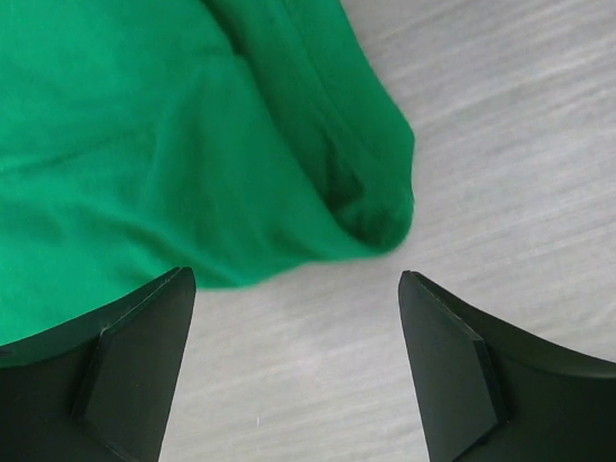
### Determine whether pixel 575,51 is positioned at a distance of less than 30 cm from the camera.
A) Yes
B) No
A) Yes

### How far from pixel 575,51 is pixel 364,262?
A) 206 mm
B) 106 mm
B) 106 mm

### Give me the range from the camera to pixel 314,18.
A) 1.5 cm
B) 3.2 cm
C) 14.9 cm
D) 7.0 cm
C) 14.9 cm

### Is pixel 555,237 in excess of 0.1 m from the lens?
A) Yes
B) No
A) Yes

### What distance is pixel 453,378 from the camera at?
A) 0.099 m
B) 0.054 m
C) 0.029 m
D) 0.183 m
A) 0.099 m

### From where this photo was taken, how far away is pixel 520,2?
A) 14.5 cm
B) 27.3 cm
A) 14.5 cm

